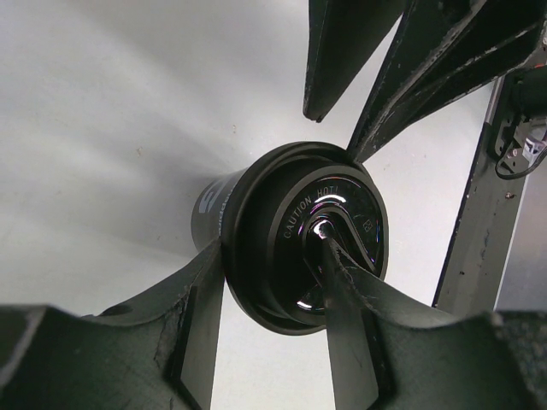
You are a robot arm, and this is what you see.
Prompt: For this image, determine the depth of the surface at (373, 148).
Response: The surface at (373, 148) sits about 6.1 in away.

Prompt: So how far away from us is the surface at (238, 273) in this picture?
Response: The depth is 5.5 in.

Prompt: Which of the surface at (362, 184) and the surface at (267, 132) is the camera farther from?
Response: The more distant is the surface at (267, 132).

